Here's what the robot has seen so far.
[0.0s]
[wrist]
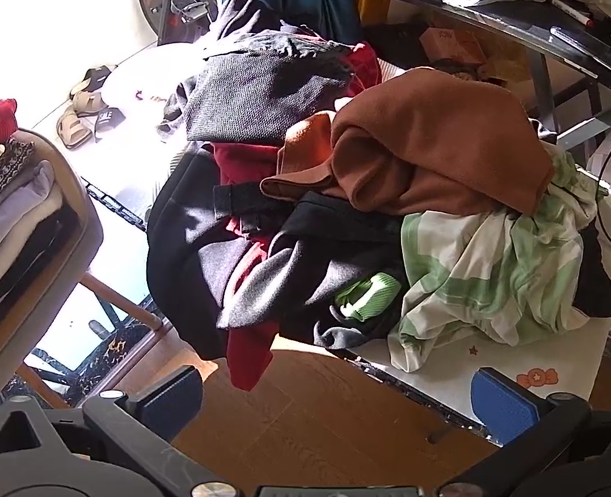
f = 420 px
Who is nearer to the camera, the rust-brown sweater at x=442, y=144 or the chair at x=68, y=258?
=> The rust-brown sweater.
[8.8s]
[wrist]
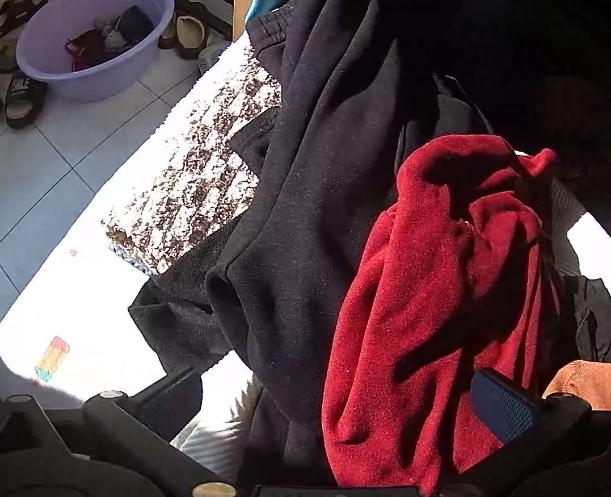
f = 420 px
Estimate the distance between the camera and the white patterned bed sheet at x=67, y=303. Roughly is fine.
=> I'd say 13 inches.
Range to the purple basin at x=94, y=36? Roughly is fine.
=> It's 41 inches away.
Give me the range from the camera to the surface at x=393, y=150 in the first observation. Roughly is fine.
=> About 19 inches.
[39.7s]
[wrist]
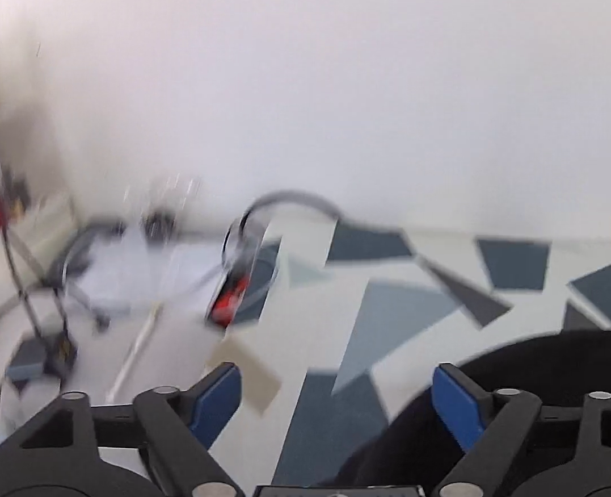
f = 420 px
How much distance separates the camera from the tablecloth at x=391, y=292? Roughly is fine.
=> Close to 16 inches.
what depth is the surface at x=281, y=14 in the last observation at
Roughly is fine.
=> The depth is 17 inches.
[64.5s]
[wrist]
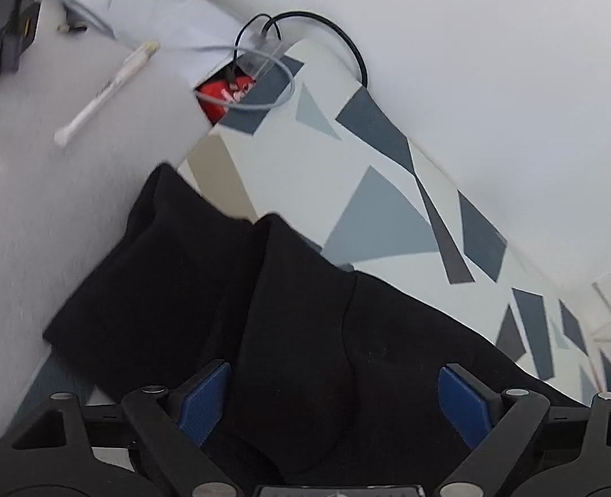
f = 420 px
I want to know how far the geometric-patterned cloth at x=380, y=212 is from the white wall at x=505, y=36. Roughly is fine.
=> Best guess: 10 inches.
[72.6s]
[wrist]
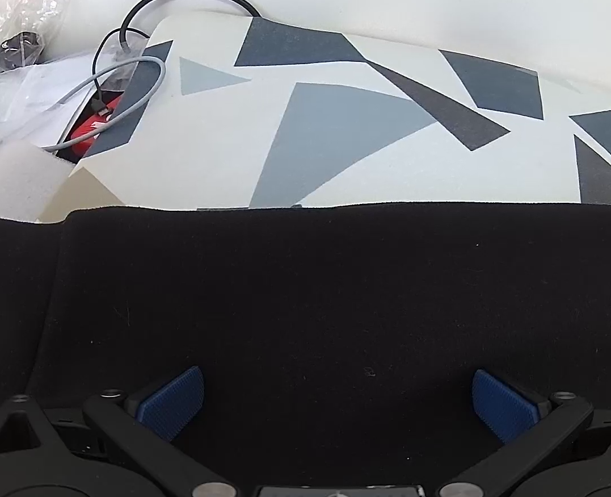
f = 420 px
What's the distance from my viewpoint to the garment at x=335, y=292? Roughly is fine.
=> Its depth is about 6 inches.
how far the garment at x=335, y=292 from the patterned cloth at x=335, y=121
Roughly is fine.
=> approx 6 inches
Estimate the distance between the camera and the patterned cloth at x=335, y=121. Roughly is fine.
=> Somewhere near 11 inches.
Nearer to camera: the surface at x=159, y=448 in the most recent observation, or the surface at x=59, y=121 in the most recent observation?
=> It's the surface at x=159, y=448 in the most recent observation.
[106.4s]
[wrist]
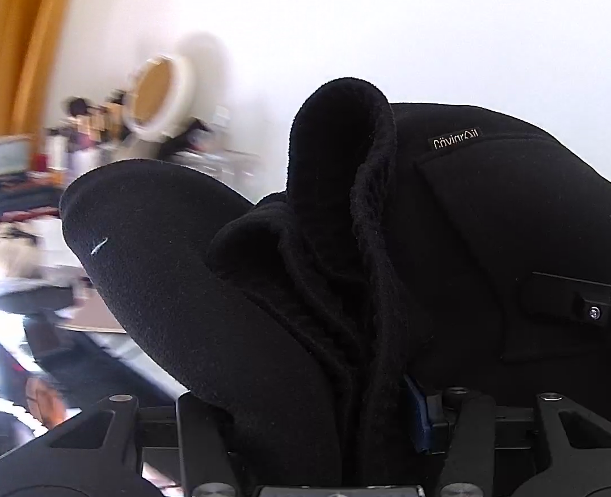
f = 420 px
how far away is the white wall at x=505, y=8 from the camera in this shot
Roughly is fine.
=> Its depth is about 26 inches.
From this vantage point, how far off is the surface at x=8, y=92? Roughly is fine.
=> I'd say 35 inches.
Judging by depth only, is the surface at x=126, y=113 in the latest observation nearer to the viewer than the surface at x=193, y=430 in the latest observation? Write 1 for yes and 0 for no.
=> 0
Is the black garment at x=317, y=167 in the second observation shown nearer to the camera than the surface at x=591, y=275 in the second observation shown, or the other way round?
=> The black garment at x=317, y=167 in the second observation shown is closest.
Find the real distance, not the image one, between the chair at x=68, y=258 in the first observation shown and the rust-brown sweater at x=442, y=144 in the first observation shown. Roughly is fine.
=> Roughly 26 inches.
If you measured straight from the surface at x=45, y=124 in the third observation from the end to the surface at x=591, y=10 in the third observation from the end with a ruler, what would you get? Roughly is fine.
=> Just about 19 inches.
